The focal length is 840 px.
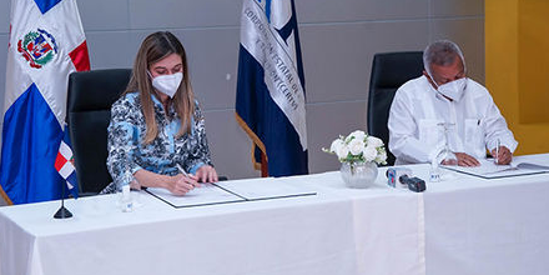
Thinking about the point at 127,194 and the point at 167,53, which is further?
the point at 167,53

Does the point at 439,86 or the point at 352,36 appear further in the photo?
the point at 352,36

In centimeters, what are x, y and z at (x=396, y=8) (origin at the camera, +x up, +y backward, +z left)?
(91, -591, -86)

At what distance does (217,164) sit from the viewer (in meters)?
5.61

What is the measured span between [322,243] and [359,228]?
0.14m

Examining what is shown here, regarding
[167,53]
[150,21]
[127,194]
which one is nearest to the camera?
[127,194]

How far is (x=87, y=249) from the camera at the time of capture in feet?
7.68

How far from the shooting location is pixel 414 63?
4.04 meters

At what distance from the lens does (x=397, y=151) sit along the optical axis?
3.71 metres

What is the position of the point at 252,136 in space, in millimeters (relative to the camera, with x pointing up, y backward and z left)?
(4, -4785, 125)

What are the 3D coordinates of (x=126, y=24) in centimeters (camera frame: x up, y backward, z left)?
(72, -529, 94)

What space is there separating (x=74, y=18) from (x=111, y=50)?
2.98 feet

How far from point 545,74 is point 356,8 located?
167cm

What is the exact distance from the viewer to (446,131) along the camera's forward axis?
3632mm

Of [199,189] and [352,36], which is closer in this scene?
[199,189]

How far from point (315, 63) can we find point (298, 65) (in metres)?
1.02

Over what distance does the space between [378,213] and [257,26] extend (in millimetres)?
2174

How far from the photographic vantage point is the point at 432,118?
373 centimetres

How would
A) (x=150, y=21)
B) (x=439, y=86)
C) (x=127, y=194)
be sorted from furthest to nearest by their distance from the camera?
1. (x=150, y=21)
2. (x=439, y=86)
3. (x=127, y=194)

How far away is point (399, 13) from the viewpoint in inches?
233

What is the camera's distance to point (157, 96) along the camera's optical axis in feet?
10.4

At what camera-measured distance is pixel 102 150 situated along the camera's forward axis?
3.47 metres

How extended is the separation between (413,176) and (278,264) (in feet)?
2.07
